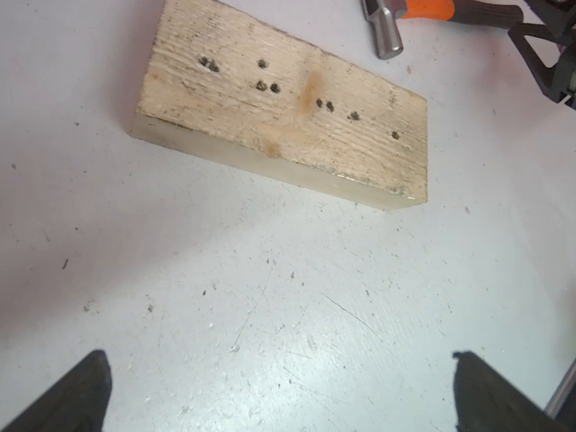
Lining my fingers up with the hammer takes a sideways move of 10.1cm right.
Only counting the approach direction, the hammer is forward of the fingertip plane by 27.8cm.
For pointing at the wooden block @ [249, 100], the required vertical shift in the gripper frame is up.
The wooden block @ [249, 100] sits 13.9cm from the gripper's fingertips.
